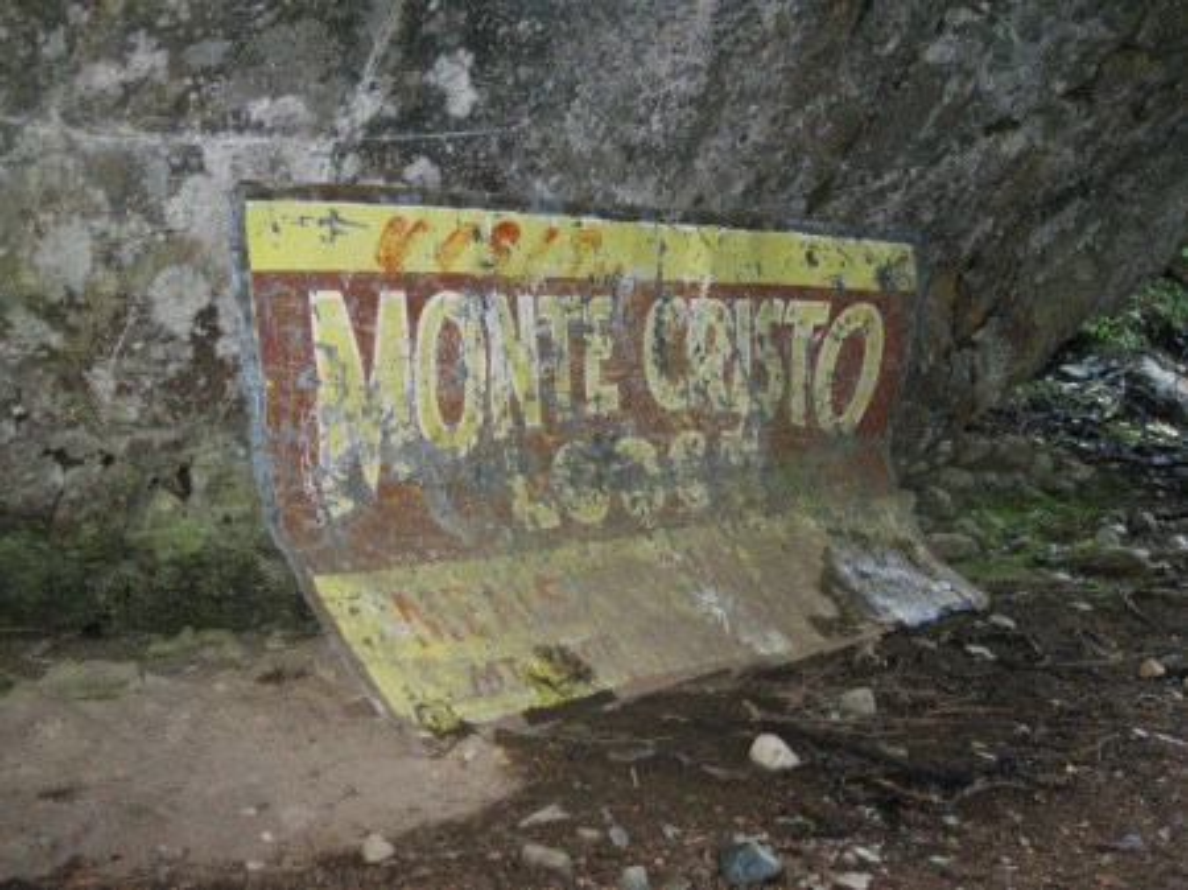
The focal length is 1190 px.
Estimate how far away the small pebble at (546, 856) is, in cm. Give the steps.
Edge pixels: (520, 849), (573, 865)
Actual size ≈ 9.0 cm
Size in the image = √((573 − 520)² + (865 − 849)²) = 55 px
Distance from the camera = focal length × actual size ÷ size in the image = 1190 × 9.0 ÷ 55 = 194.7 cm
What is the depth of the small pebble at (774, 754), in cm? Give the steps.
Edge pixels: (749, 758), (800, 758)
Actual size ≈ 10.1 cm
Size in the image = 800 − 749 = 51 px
Distance from the camera = focal length × actual size ÷ size in the image = 1190 × 10.1 ÷ 51 = 235.7 cm
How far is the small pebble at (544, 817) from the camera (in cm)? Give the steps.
Edge pixels: (518, 826), (570, 814)
Actual size ≈ 9.3 cm
Size in the image = √((570 − 518)² + (826 − 814)²) = 53 px
Distance from the camera = focal length × actual size ÷ size in the image = 1190 × 9.3 ÷ 53 = 208.8 cm
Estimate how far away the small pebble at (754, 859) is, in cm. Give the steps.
Edge pixels: (718, 864), (782, 864)
Actual size ≈ 10.5 cm
Size in the image = 782 − 718 = 64 px
Distance from the camera = focal length × actual size ÷ size in the image = 1190 × 10.5 ÷ 64 = 195.2 cm
